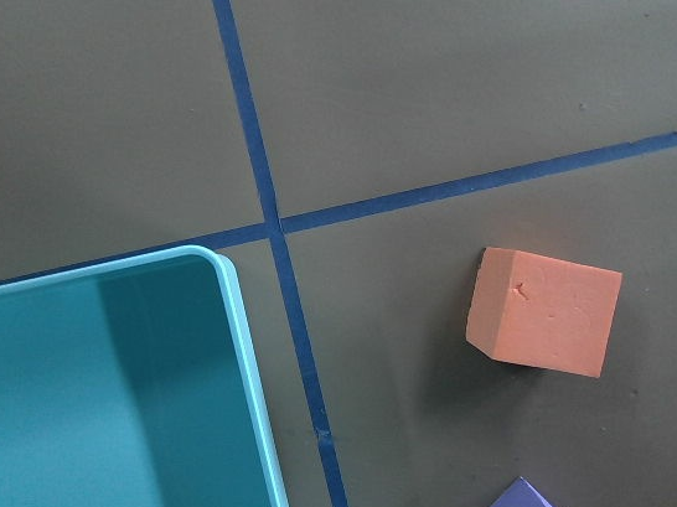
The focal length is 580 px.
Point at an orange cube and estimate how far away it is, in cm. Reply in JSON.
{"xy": [544, 311], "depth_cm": 31.2}
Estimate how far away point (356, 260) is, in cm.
35.9
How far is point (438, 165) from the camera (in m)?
0.360
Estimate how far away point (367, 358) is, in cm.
36.4
